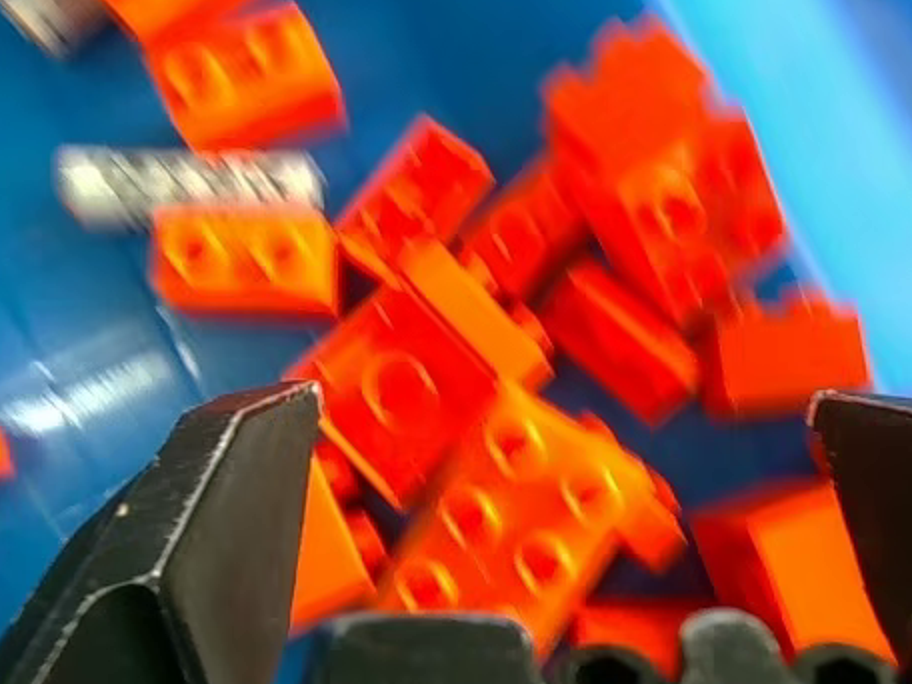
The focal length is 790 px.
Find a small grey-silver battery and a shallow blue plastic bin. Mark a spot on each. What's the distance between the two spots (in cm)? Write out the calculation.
Small grey-silver battery: at (111, 189), depth ≈ 15.2 cm
Shallow blue plastic bin: at (23, 319), depth ≈ 15.8 cm
Difference across the image ≈ 3.2 cm
Depth difference = 15.8 − 15.2 = 0.6 cm
Straight-line distance = √(difference across the image² + depth difference²) = √(3.2² + 0.6²) = 3.3 cm
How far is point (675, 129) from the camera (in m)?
0.155
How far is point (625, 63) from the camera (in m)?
0.163
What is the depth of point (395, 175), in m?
0.161
